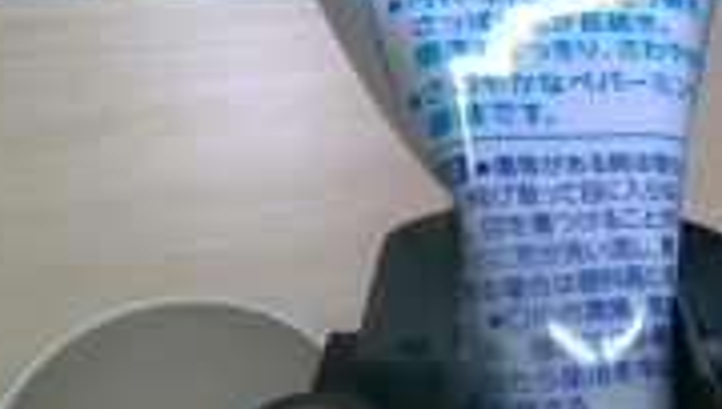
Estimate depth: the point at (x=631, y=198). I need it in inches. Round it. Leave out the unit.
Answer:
3
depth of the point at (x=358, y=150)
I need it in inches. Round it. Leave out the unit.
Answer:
16
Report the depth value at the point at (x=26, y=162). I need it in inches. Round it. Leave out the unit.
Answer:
14
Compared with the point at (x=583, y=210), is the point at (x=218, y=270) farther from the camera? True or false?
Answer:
true
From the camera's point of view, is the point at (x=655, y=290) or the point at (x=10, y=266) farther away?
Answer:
point at (x=10, y=266)
